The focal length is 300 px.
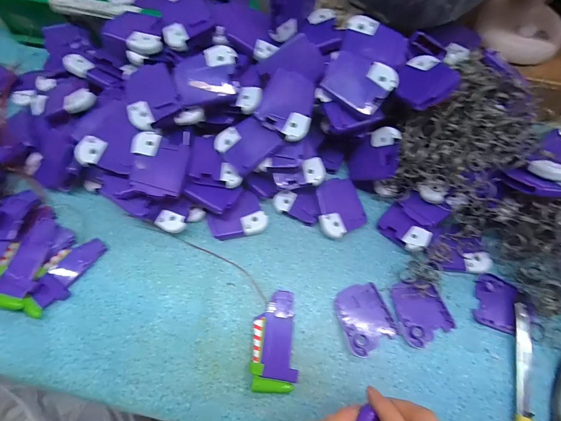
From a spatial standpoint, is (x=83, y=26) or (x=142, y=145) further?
(x=83, y=26)

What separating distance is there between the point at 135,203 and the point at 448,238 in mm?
325

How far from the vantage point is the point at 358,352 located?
28.6 cm

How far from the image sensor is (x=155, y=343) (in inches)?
11.27

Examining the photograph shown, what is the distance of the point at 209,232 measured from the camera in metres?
0.328

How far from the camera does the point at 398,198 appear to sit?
0.323 m

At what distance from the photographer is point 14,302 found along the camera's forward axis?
0.926 feet

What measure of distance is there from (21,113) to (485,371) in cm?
57.4

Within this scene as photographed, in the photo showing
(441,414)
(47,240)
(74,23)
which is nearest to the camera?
(441,414)

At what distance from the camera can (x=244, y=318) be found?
29.7 cm

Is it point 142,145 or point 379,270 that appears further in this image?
point 379,270

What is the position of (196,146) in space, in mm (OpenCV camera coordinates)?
(-89, -67, 311)

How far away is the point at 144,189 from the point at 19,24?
0.323m

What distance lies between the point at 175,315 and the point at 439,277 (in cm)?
27.5

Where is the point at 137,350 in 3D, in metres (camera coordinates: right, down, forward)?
(-0.137, 0.135, 0.285)

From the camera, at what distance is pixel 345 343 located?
11.46 inches

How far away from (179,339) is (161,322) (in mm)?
25

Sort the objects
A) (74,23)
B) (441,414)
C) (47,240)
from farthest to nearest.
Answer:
(74,23), (47,240), (441,414)

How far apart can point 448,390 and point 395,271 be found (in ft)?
0.384

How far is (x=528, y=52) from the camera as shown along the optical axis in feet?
1.076

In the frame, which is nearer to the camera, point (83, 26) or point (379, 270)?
point (379, 270)

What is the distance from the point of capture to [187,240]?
12.75 inches

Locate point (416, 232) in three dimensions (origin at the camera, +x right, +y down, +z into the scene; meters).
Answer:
(0.143, 0.023, 0.312)
